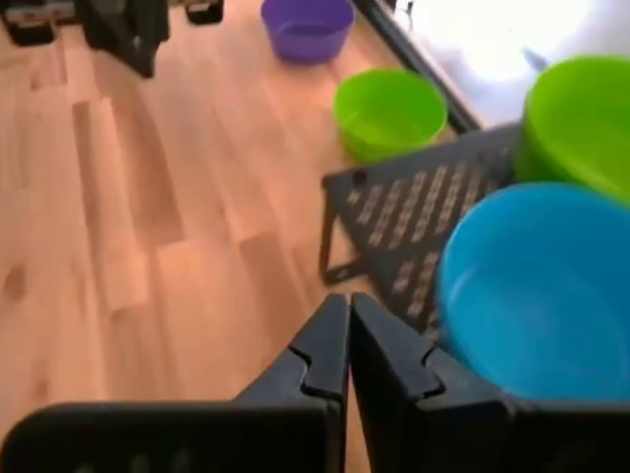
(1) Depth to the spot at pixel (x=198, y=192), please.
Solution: It's roughly 43.8 cm from the lens.
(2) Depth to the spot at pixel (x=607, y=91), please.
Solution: It's roughly 27.8 cm from the lens.
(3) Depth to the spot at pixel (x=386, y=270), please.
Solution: It's roughly 24.4 cm from the lens.
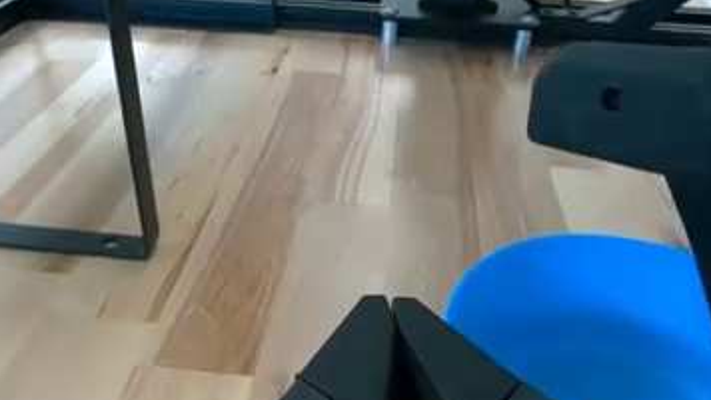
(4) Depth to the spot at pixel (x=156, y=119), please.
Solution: It's roughly 39.8 cm from the lens.
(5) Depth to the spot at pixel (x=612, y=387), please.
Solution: It's roughly 20.2 cm from the lens.
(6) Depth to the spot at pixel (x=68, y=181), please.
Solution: It's roughly 33.3 cm from the lens.
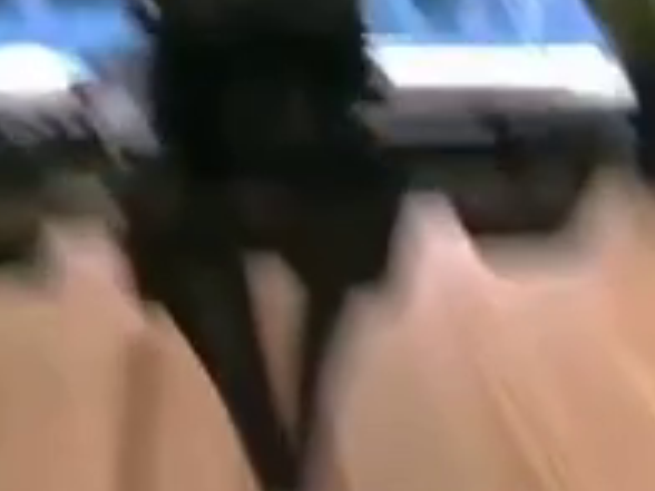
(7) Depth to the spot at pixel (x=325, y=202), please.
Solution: It's roughly 27.0 cm from the lens.
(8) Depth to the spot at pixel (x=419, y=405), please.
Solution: It's roughly 45.5 cm from the lens.
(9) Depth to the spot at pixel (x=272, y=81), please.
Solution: It's roughly 26.2 cm from the lens.
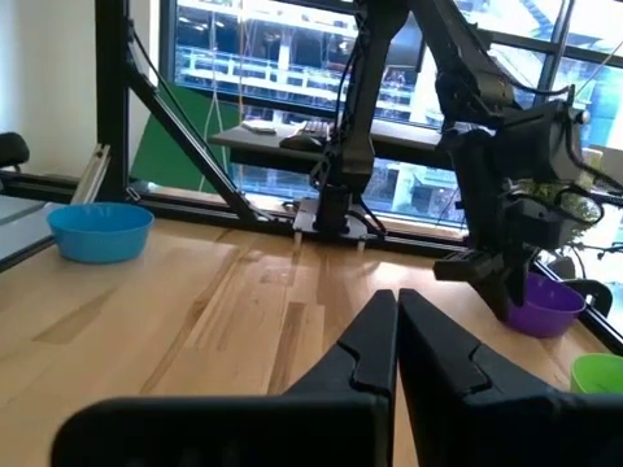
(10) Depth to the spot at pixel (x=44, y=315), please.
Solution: It's roughly 43.4 cm from the lens.
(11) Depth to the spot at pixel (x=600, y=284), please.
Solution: It's roughly 59.7 cm from the lens.
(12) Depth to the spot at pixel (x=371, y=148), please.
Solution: It's roughly 65.9 cm from the lens.
